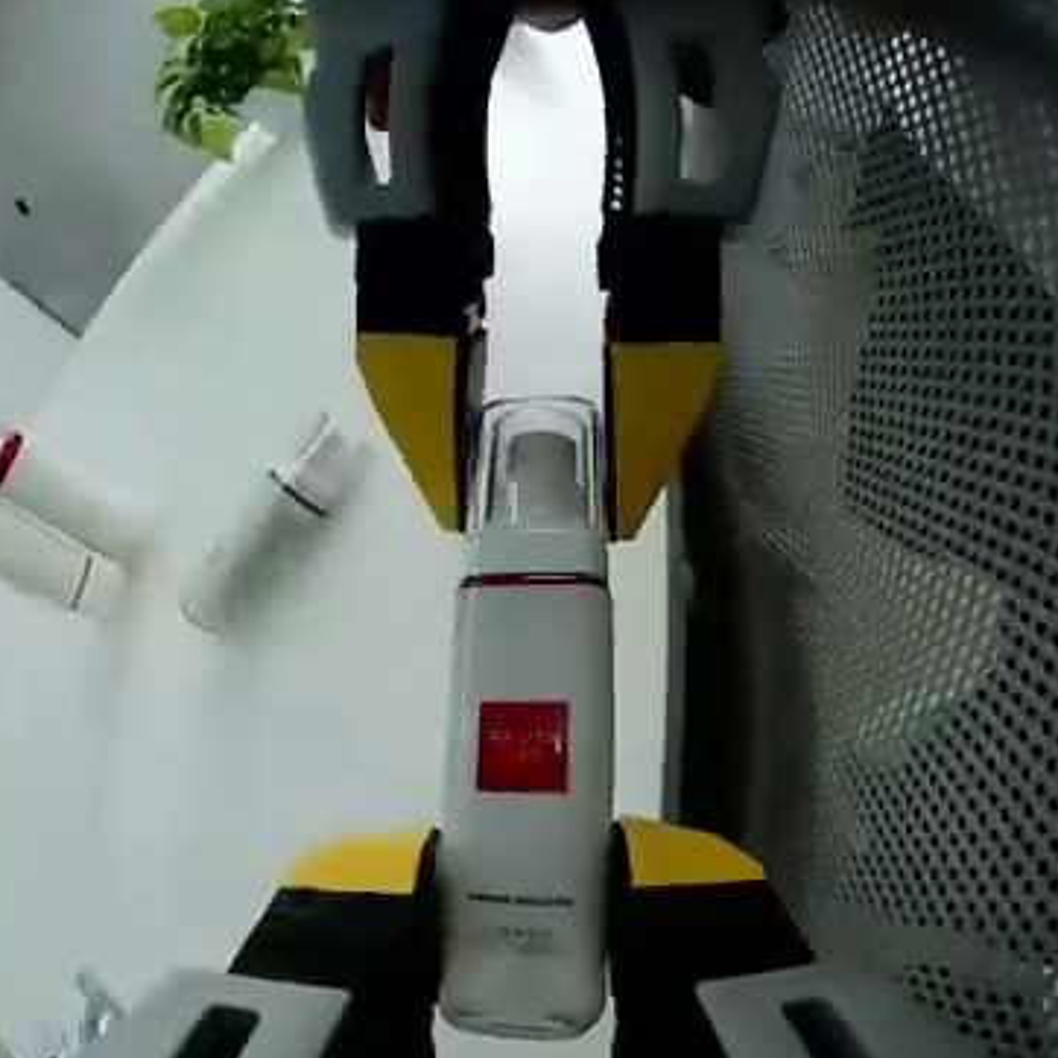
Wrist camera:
**Question:** Scanning sideways across the image, starting from which edge, left or right, would the potted plant turn up later?
**Answer:** Right

**Question:** To bring the potted plant to the middle of the view, should the viewport pan left or right?
**Answer:** Left

**Question:** In a top-to-bottom list of what's in the photo, would the slim white bottle seen at [530, 688] be placed ahead of the potted plant?
**Answer:** No

**Question:** If an ultrasonic sensor beside the lens pinged both, which echo would return last: the slim white bottle seen at [530, 688] or the potted plant?
**Answer:** The potted plant

**Question:** Would the lens need a longer focus distance for the potted plant than for the slim white bottle seen at [530, 688]?
**Answer:** Yes

